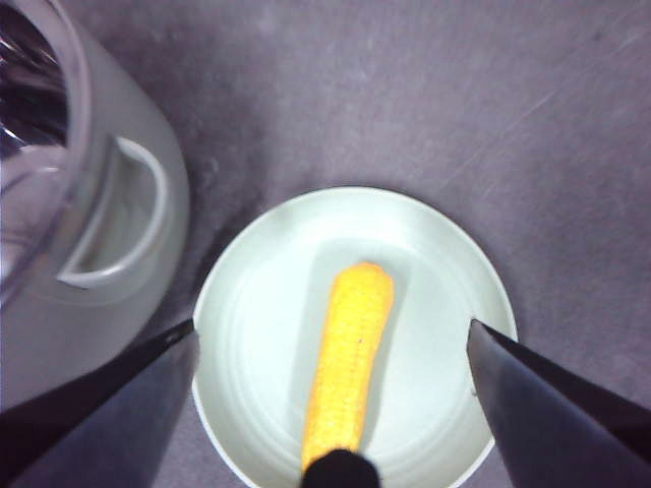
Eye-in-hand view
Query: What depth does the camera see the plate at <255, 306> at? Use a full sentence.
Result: The distance between the lens and the plate at <255, 306> is 31.4 centimeters.
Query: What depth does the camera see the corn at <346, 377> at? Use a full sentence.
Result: The distance between the lens and the corn at <346, 377> is 26.3 centimeters.
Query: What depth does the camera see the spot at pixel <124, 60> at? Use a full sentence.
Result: The distance between the lens and the spot at pixel <124, 60> is 38.3 centimeters.
